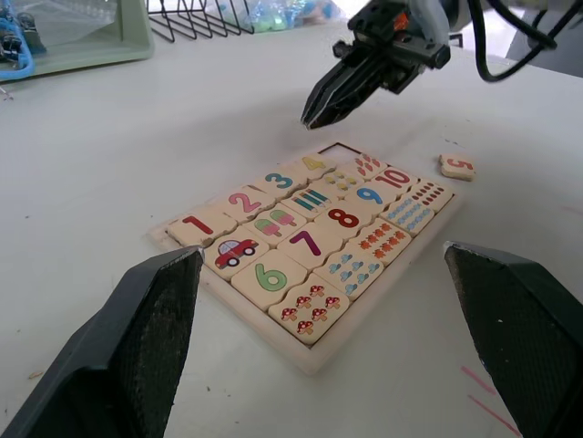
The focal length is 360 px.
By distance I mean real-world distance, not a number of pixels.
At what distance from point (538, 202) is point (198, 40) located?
1.678 ft

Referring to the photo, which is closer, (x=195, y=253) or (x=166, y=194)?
(x=195, y=253)

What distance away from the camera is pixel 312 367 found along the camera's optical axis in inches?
6.25

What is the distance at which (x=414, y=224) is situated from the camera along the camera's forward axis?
0.792 ft

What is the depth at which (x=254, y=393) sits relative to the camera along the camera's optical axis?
0.147 m

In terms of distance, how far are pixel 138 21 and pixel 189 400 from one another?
1.603 ft

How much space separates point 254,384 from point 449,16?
0.267 m

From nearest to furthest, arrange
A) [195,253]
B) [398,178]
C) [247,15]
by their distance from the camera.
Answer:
[195,253]
[398,178]
[247,15]

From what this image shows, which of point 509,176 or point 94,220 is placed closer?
point 94,220

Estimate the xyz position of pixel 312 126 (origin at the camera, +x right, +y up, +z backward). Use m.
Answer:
(0.017, 0.070, -0.276)

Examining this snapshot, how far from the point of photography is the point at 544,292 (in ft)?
0.219

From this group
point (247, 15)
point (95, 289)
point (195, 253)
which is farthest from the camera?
point (247, 15)

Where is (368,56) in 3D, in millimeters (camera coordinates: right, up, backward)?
(56, 116, -258)

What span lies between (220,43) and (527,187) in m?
0.474

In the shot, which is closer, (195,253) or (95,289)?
(195,253)

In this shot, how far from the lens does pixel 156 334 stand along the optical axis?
68mm

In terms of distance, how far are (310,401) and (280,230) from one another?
0.102m

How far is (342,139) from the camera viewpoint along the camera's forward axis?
0.337 meters

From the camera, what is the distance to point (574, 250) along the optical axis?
24.3 centimetres

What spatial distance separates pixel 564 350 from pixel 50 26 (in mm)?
570

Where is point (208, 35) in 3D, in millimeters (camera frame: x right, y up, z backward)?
(-134, 296, -582)

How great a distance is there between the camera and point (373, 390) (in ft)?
0.504

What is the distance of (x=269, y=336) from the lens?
16.7 centimetres
